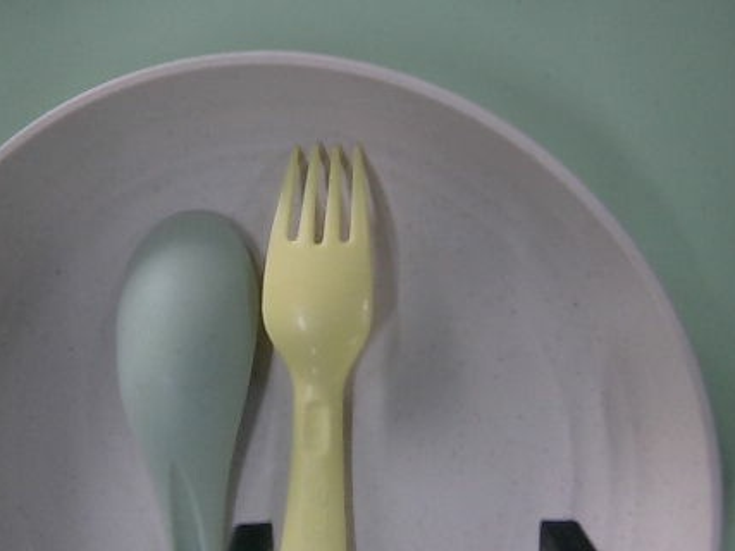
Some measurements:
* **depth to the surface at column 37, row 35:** 0.20 m.
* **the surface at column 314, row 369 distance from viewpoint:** 0.19 m.
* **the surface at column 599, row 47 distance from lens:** 0.19 m.
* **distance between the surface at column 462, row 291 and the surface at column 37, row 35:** 0.13 m.
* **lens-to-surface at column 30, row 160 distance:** 0.18 m.
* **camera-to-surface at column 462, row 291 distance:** 0.19 m.
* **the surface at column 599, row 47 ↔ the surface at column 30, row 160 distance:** 0.14 m.
